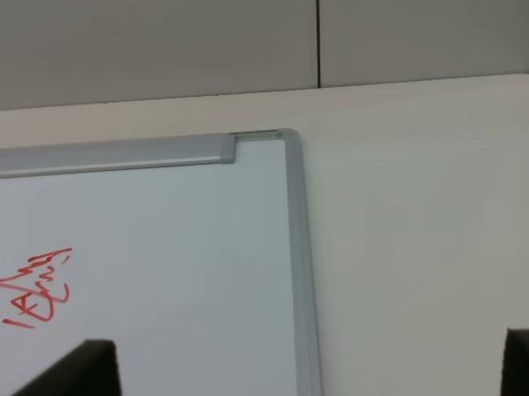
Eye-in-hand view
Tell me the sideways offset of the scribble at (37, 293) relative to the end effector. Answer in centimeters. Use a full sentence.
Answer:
To be in line with the scribble at (37, 293), the fingertips should slide 22.3 centimeters left.
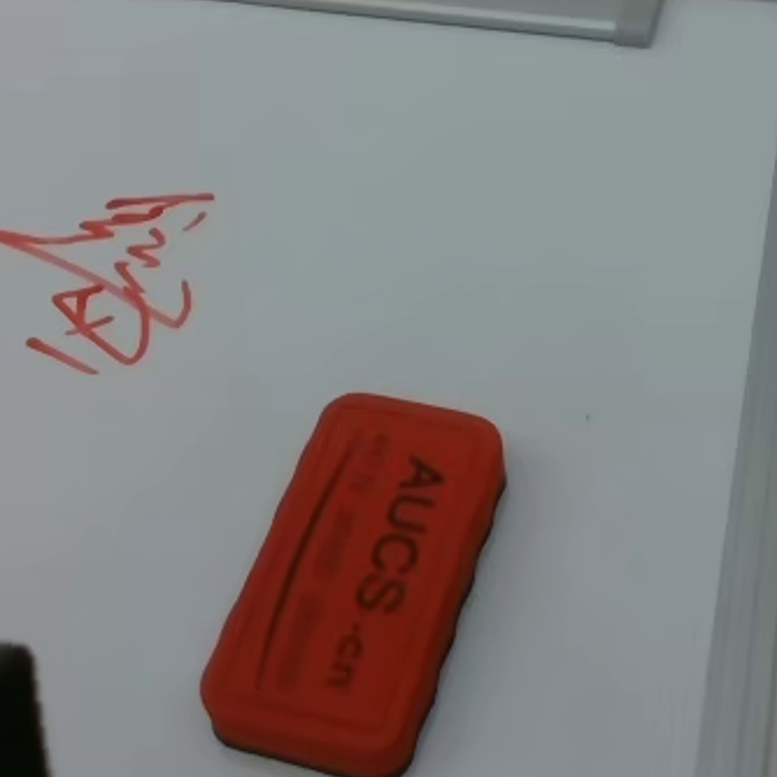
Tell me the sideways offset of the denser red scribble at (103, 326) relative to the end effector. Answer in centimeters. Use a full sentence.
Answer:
To be in line with the denser red scribble at (103, 326), the fingertips should slide 13.7 centimeters left.
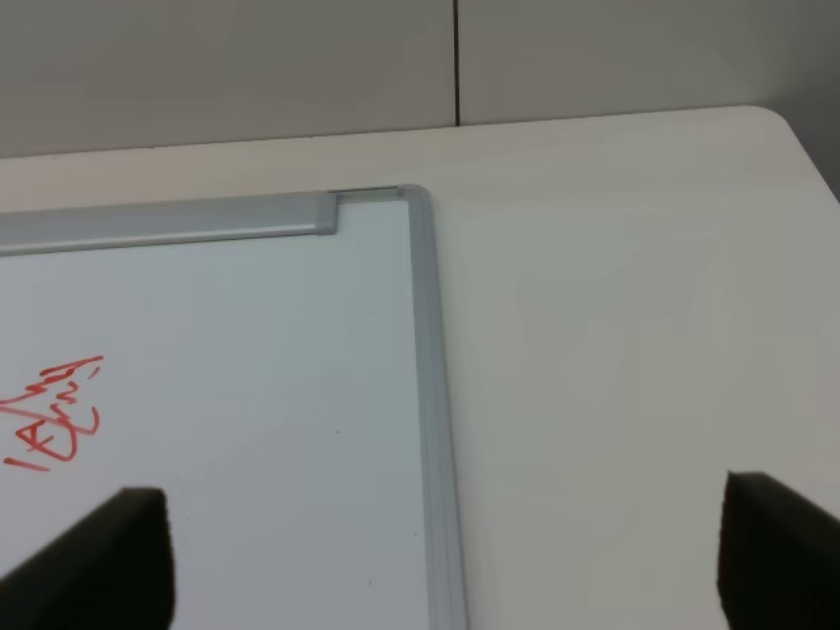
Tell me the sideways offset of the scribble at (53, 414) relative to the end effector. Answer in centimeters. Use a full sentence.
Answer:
To be in line with the scribble at (53, 414), the fingertips should slide 22.6 centimeters left.
